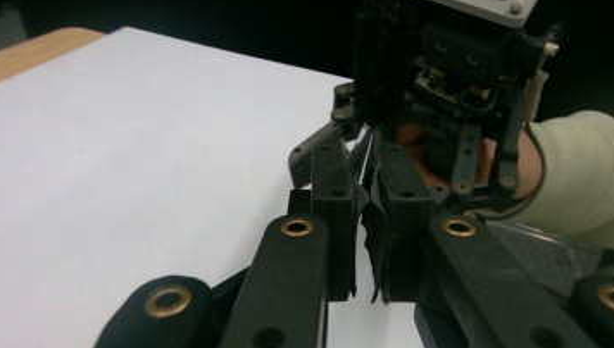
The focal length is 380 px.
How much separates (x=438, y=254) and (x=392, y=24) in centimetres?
5.7

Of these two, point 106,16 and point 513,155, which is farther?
point 106,16

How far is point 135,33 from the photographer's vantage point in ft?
1.858

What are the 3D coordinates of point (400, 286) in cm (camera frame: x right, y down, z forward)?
(2.2, 2.6, 8.5)

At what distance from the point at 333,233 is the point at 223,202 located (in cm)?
24.3

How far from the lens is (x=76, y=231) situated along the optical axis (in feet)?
0.902

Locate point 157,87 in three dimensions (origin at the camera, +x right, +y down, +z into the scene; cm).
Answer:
(-17.4, -10.2, 45.4)

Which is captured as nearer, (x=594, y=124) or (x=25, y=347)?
(x=25, y=347)

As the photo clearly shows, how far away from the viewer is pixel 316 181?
3.59 inches

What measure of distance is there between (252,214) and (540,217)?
0.224 metres

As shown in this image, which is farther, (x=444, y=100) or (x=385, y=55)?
(x=444, y=100)

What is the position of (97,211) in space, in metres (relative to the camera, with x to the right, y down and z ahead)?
(-0.158, 0.028, 0.292)

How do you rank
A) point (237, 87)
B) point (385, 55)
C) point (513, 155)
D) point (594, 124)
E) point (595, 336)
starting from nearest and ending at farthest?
point (595, 336) < point (385, 55) < point (513, 155) < point (594, 124) < point (237, 87)

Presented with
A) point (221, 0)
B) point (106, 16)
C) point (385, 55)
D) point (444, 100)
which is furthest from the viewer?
point (106, 16)

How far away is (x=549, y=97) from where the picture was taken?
0.879 meters

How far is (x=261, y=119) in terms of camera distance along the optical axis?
1.390 ft

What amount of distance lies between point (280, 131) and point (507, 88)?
0.251 meters

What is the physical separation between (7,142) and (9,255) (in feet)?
0.456

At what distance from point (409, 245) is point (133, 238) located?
0.803 ft

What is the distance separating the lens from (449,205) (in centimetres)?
17.7

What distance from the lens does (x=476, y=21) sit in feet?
0.597

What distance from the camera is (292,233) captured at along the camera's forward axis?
0.076 m

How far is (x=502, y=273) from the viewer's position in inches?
2.37
